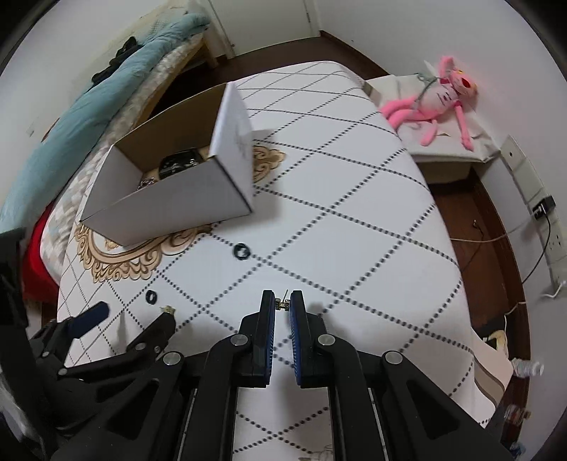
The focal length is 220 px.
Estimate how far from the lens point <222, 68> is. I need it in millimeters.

Looks like 1415 millimeters.

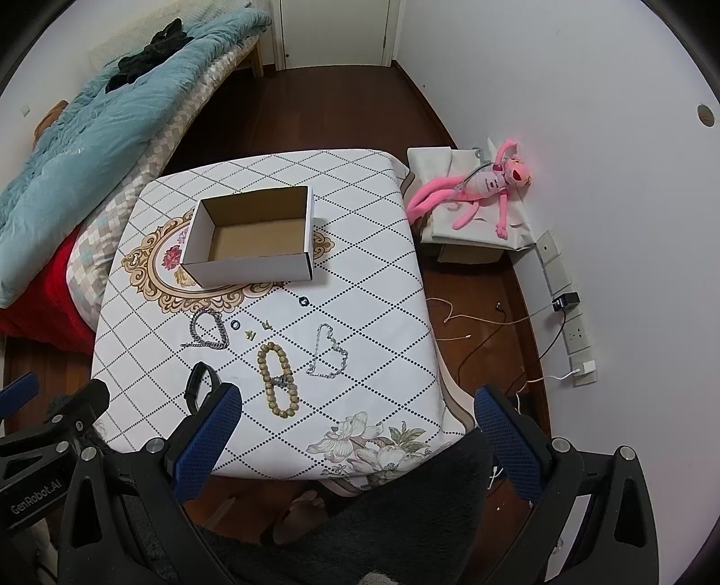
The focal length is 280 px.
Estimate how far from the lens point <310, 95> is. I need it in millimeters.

Looks like 1338 millimeters.

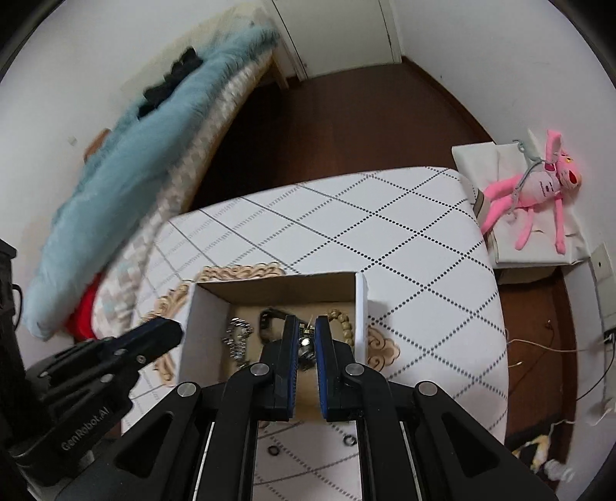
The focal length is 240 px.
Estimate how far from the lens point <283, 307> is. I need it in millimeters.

Looks like 263 millimeters.

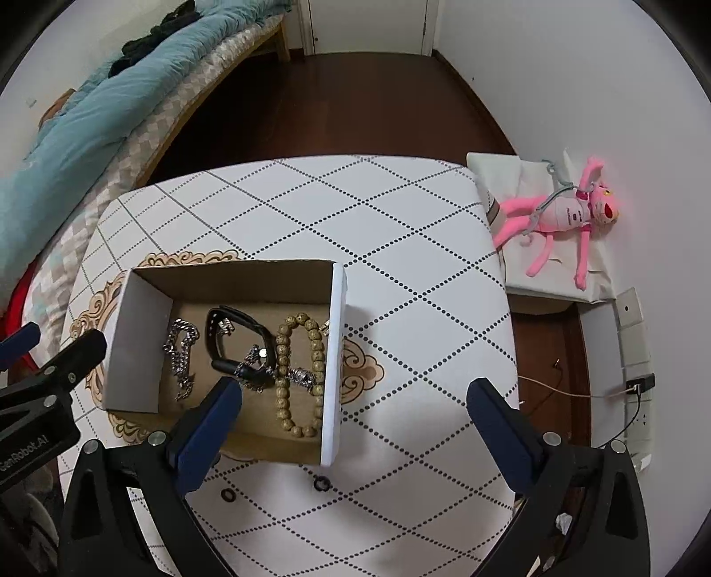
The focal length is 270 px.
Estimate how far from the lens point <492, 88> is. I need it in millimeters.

Looks like 814 millimeters.

